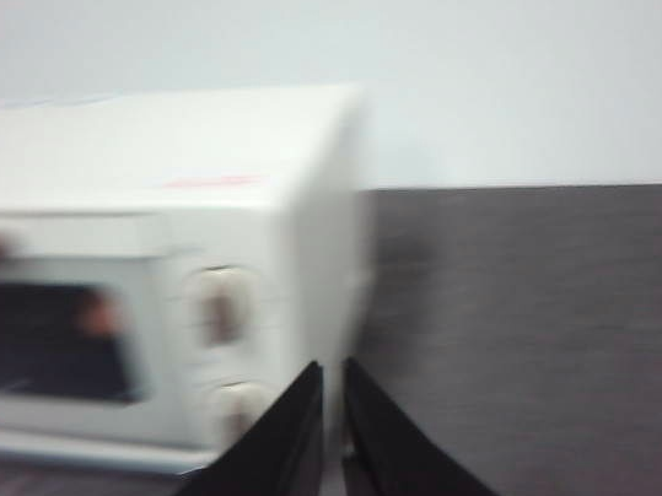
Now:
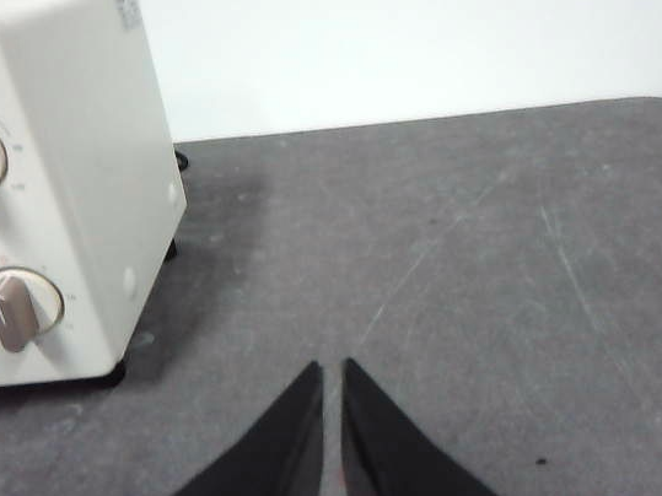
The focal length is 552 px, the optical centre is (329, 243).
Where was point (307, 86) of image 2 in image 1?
[489, 145]
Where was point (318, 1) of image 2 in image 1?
[513, 65]
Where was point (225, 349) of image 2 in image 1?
hidden
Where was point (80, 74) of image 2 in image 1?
[316, 213]
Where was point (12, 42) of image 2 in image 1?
[280, 218]
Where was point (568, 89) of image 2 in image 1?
out of view
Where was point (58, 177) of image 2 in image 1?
[296, 319]
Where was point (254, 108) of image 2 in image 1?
[432, 162]
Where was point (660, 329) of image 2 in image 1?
out of view
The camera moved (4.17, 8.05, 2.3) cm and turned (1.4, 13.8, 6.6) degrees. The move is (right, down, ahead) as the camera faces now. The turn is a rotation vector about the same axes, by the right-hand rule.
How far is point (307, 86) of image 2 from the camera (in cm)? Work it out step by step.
Match in image 1: (489, 145)
Lens distortion: small
Corrected for the turn = (489, 145) rotated by (-1.4, -13.8, -6.6) degrees = (341, 153)
Shift in y = 153 - 86 = 67 px
Pixels from centre = 153 - 243 = -90 px
Depth = (focal length * move down - pixels from centre * move ahead) / shift = (552 * 8.05 - (-90) * 2.3) / 67 = (4443.6 - (-207)) / 67 = 4650.6 / 67 = 69.4 cm
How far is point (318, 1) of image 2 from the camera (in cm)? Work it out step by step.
Match in image 1: (513, 65)
Lens distortion: small
Corrected for the turn = (513, 65) rotated by (-1.4, -13.8, -6.6) degrees = (354, 76)
Shift in y = 76 - 1 = 75 px
Pixels from centre = 76 - 243 = -167 px
Depth = (focal length * move down - pixels from centre * move ahead) / shift = (552 * 8.05 - (-167) * 2.3) / 75 = (4443.6 - (-384.1)) / 75 = 4827.7 / 75 = 64.4 cm
